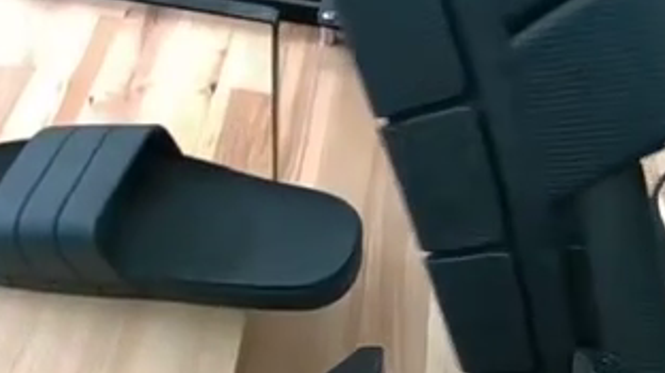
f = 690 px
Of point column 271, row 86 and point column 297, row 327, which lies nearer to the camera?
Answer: Should be point column 297, row 327.
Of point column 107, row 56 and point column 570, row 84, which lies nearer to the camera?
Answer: Should be point column 570, row 84.
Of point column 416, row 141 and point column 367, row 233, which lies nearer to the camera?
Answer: Should be point column 416, row 141.
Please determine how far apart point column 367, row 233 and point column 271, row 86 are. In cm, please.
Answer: Looks like 16.3cm.
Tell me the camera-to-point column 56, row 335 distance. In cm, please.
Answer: The camera is 38.8cm from point column 56, row 335.
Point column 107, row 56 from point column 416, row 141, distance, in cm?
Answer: Just about 54.3cm.
